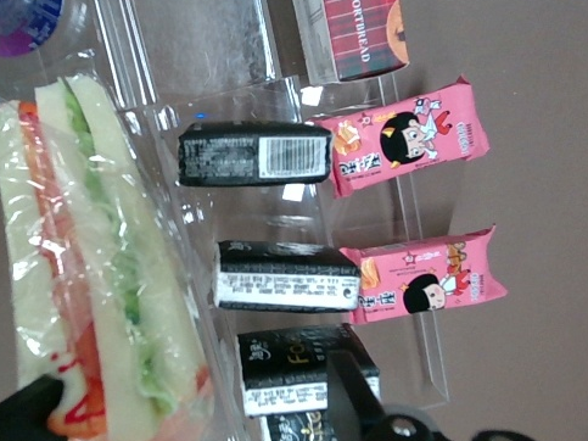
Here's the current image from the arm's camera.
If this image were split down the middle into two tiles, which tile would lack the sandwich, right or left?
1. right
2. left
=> 1. right
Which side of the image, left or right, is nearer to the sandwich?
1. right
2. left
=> 2. left
